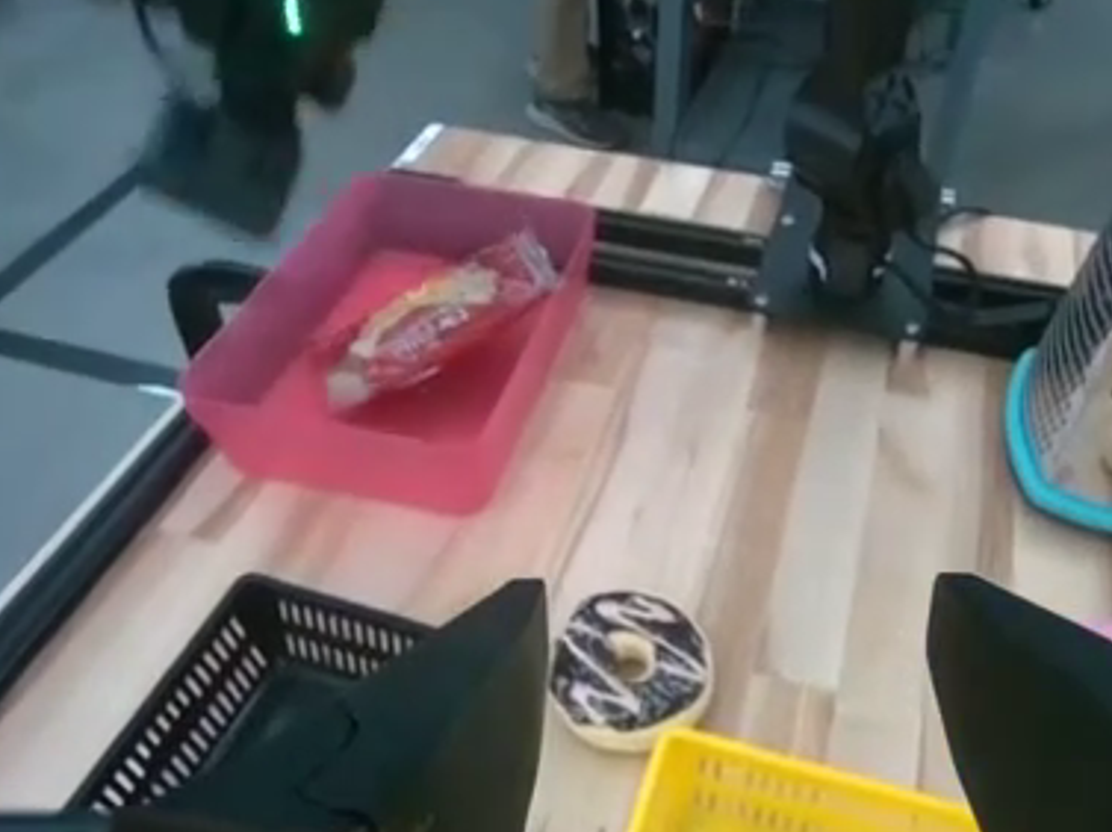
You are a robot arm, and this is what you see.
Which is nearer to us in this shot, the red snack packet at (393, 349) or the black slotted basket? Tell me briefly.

The black slotted basket is closer.

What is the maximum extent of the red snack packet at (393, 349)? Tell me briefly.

I'd guess 17.6 centimeters.

